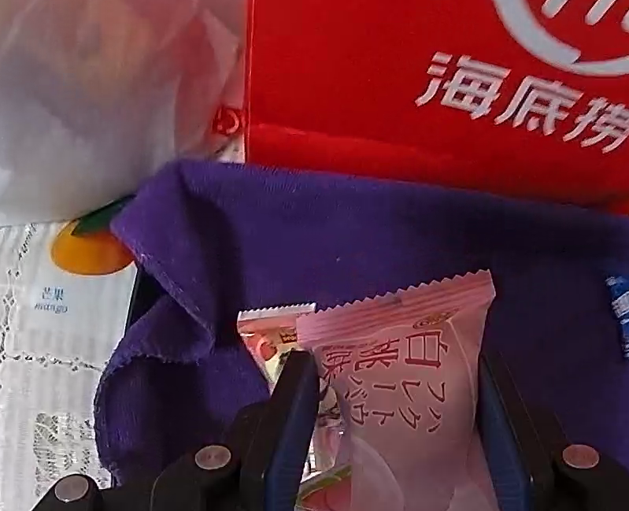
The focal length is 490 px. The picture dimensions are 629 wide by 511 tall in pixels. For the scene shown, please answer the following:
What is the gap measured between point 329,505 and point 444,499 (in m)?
0.03

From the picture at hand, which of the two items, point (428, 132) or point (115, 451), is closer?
point (115, 451)

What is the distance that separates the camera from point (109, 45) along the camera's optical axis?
0.15 metres

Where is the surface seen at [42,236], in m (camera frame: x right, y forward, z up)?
(-0.135, 0.211, 0.008)

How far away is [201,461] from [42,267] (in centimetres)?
16.8

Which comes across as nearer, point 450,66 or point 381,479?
point 381,479

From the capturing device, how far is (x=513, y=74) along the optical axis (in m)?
0.15

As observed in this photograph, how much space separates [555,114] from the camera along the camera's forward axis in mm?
168

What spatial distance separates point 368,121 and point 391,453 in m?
0.13

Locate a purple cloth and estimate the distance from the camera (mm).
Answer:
(323,246), 219 mm

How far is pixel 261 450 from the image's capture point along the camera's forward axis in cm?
8.2

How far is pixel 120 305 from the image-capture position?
0.20 m

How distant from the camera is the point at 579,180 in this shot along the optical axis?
0.20 metres

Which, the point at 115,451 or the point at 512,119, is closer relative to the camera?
the point at 115,451

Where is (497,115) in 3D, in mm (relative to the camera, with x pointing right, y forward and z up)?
(71, 174, 55)

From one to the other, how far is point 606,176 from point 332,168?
0.422ft

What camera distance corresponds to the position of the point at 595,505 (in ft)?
0.19

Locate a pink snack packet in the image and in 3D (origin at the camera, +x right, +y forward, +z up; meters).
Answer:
[403,404], at (0.021, 0.113, -0.037)

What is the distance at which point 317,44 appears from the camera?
0.15 metres
